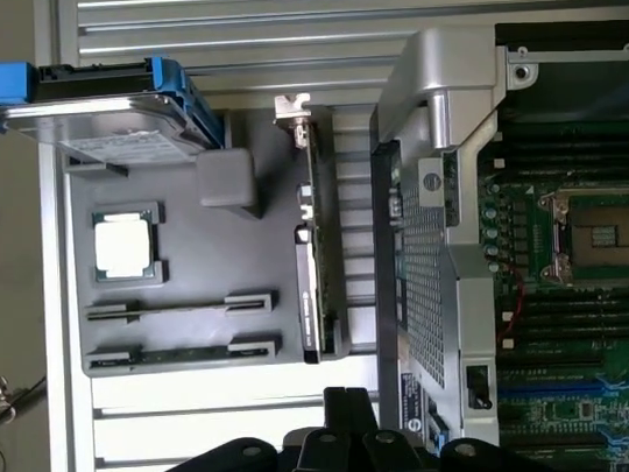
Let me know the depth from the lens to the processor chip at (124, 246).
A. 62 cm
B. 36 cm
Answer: B
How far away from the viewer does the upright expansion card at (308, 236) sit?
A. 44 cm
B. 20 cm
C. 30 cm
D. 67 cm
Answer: C
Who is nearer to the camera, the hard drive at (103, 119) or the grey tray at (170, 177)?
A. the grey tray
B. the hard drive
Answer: B
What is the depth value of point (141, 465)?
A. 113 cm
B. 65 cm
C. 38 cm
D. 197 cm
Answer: C
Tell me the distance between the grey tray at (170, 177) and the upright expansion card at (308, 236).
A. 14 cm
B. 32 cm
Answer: A
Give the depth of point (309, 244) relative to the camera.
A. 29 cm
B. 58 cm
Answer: A
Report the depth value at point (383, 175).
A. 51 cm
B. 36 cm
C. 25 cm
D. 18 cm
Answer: B
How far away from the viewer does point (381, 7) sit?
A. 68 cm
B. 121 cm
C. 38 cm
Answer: C
